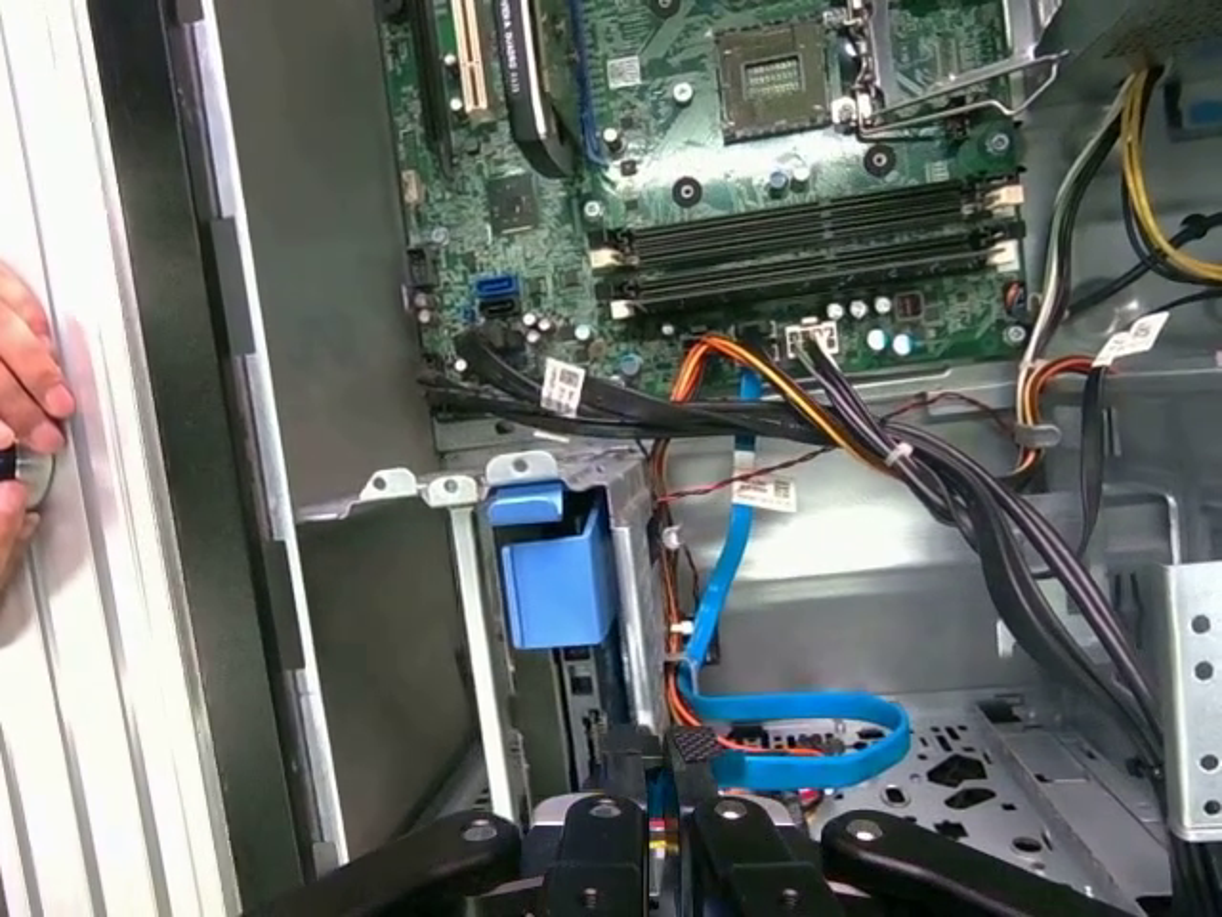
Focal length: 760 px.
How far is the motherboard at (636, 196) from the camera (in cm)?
29.7
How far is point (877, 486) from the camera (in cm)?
32.3
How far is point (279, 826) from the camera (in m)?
0.182
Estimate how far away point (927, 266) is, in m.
0.283
